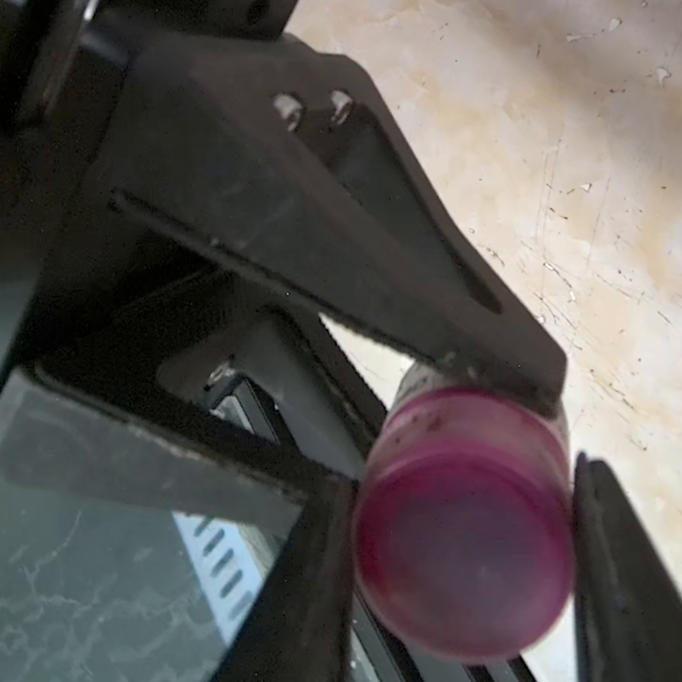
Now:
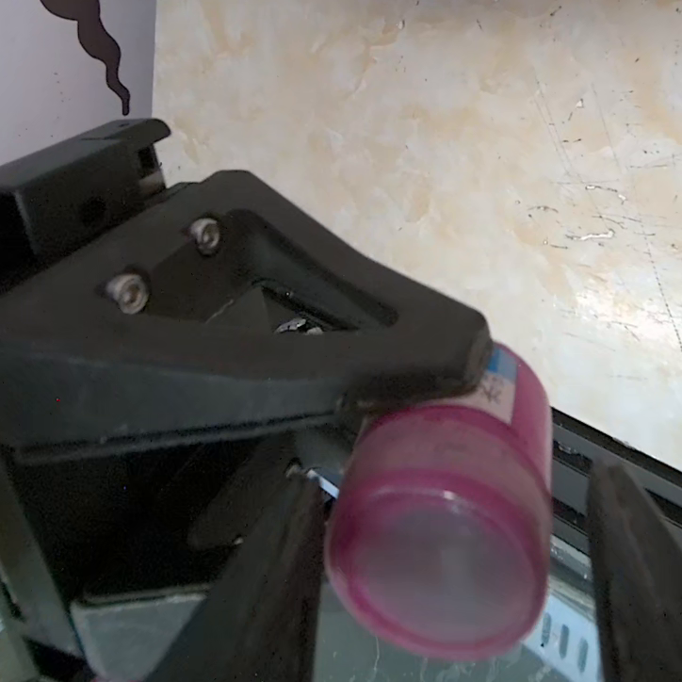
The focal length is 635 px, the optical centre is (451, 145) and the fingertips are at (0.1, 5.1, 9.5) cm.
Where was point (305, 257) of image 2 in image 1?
[417, 197]
